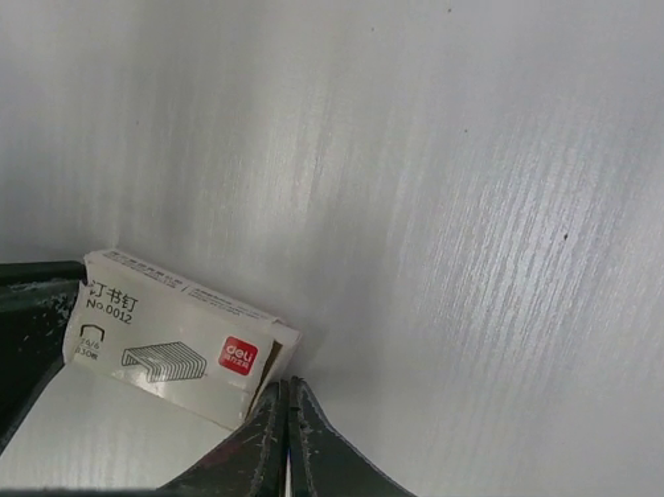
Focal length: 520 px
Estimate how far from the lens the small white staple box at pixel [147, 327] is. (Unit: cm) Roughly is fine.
13 cm
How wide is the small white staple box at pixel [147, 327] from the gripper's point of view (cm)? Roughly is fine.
3 cm
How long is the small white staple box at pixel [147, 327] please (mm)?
55 mm
